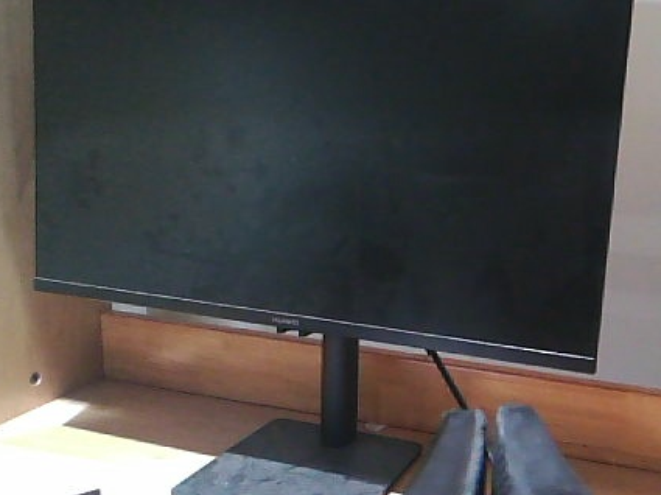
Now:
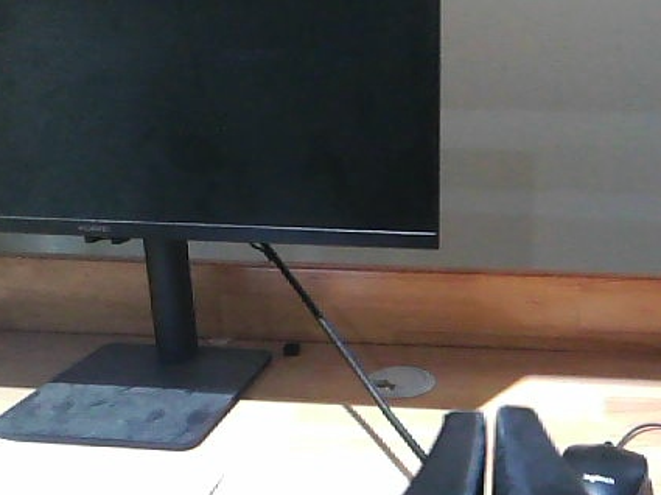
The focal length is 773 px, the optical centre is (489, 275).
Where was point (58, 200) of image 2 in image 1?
[259, 293]
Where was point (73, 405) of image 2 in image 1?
[245, 478]
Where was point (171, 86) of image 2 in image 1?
[367, 202]
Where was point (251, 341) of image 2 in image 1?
[404, 431]
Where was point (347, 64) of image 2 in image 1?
[526, 194]
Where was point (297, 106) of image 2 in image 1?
[476, 228]
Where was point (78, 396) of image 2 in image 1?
[250, 469]
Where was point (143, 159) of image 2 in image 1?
[335, 264]
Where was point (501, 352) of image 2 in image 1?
[646, 474]
